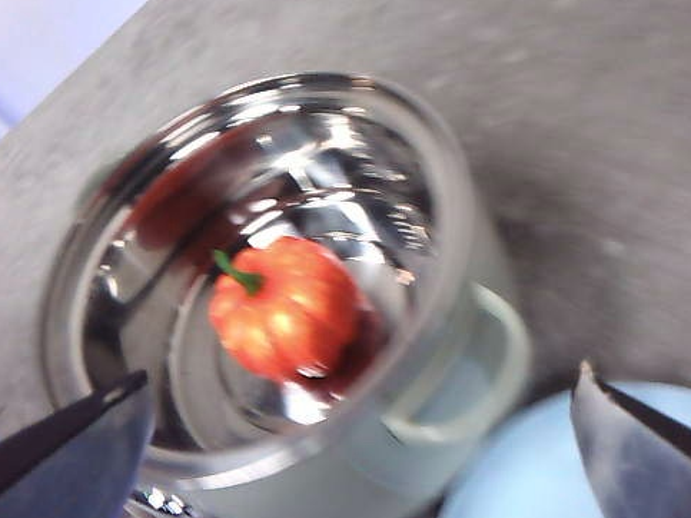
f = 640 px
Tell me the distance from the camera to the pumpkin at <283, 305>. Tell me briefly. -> About 33.4 cm.
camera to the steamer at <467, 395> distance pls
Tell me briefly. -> Depth: 28.0 cm.
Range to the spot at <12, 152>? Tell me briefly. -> 73.5 cm or so.
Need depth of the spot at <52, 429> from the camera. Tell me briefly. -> It's roughly 10.0 cm from the lens.
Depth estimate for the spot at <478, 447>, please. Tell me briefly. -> The camera is 32.7 cm from the spot at <478, 447>.
